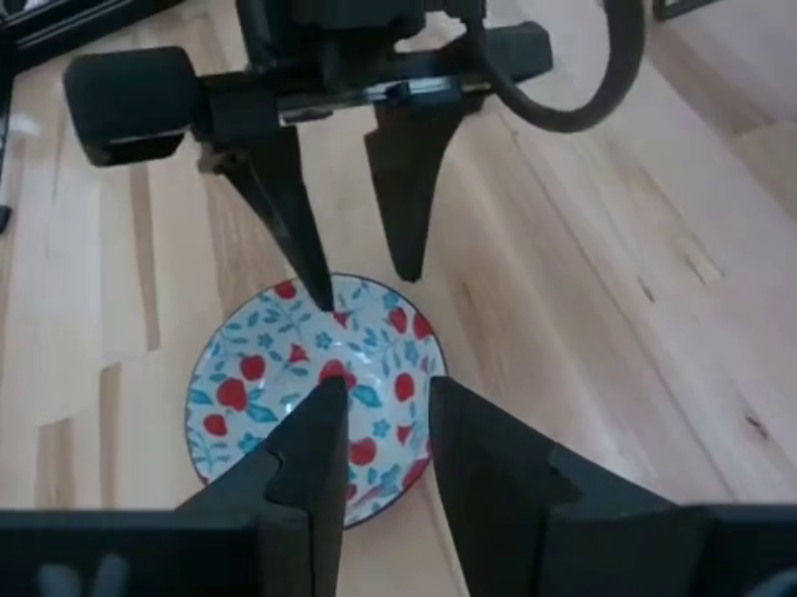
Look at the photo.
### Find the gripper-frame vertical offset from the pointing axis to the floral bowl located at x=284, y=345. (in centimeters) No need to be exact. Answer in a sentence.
In the gripper's frame, the vertical correction needed to align with the floral bowl located at x=284, y=345 is 7 cm down.

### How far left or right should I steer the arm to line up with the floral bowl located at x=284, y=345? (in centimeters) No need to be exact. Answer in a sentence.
The left/right gap between the gripper fingers and the floral bowl located at x=284, y=345 measures 4 cm to the left.

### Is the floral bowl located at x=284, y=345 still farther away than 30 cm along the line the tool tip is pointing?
no

